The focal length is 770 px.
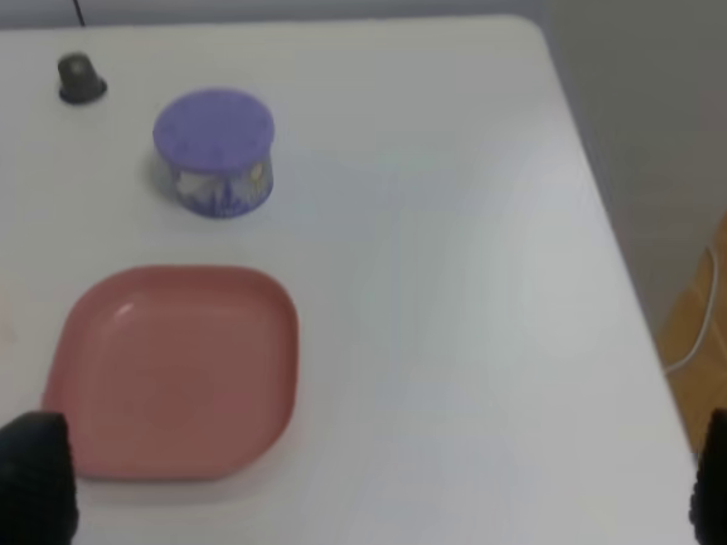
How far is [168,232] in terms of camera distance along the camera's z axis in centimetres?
51.2

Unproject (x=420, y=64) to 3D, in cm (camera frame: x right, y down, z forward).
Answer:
(4.7, -17.2, 63.7)

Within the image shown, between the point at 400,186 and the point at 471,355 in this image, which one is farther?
the point at 400,186

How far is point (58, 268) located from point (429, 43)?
1.167 feet

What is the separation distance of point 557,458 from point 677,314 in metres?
1.079

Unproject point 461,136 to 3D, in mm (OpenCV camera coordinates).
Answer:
(75, -103, 582)

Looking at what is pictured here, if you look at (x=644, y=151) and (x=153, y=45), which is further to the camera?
(x=644, y=151)

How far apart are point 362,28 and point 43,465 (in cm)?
61.1

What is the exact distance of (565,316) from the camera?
1.561ft

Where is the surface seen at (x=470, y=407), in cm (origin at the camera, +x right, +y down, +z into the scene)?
(6.1, 7.6, 43.4)

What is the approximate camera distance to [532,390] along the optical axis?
0.441m

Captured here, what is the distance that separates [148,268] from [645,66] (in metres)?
0.579

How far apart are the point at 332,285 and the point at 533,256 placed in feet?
0.445

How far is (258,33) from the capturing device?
0.657 meters

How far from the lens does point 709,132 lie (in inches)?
35.72

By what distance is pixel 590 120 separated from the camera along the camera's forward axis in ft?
2.806

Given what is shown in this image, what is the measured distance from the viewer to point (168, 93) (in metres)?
0.602

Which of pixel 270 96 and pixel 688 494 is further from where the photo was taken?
pixel 270 96

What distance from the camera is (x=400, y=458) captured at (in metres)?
0.413

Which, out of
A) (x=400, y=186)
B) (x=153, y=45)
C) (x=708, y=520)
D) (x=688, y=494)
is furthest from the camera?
(x=153, y=45)

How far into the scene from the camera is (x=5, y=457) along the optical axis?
0.099 m

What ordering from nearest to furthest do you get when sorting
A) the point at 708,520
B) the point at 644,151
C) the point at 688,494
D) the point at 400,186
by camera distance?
the point at 708,520
the point at 688,494
the point at 400,186
the point at 644,151

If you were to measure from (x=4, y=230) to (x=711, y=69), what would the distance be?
70.7cm
